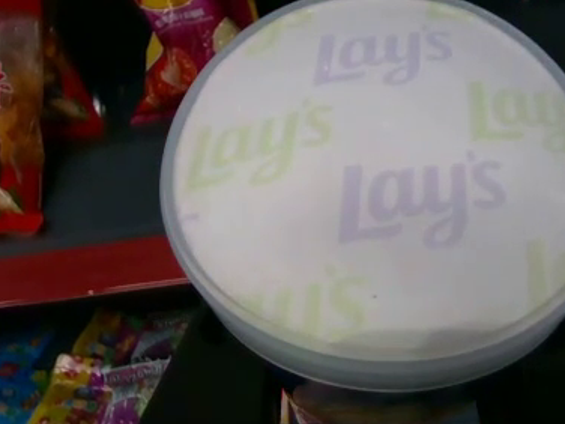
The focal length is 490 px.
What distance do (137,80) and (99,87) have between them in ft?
0.133

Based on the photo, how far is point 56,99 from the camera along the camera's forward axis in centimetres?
51.3

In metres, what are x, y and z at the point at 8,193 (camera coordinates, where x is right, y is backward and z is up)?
(-0.217, -0.413, 0.015)

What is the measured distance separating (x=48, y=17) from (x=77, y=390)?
1.790ft

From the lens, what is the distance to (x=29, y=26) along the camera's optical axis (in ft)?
1.564

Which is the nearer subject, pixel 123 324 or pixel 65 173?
pixel 65 173

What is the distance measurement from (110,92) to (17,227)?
213 millimetres

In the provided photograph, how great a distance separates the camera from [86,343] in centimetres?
83.0

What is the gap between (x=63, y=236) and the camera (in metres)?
0.395

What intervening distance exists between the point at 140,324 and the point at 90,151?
43.1 centimetres

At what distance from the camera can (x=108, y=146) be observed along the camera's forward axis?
0.494m

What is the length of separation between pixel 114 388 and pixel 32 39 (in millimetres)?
492

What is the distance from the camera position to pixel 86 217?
408mm

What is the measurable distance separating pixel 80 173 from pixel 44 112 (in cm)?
9.8

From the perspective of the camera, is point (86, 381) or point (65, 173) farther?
point (86, 381)

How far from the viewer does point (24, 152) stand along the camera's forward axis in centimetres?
44.1

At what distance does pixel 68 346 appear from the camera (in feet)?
2.790

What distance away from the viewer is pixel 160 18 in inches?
18.02

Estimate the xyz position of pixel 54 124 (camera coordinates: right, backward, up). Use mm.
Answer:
(-229, -520, 89)

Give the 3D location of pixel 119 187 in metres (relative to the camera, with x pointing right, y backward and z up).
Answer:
(-0.137, -0.431, 0.020)
